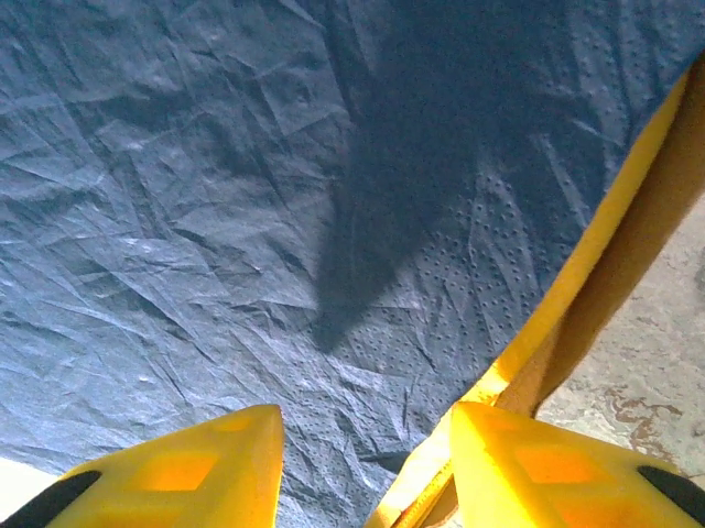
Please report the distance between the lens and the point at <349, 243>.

About 7.7 cm.

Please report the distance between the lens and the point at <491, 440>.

About 7.1 cm.

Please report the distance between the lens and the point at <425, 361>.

About 8.7 cm.

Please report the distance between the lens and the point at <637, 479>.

About 5.9 cm.

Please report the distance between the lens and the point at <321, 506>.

About 11.7 cm.

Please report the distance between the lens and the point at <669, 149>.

About 6.8 cm.

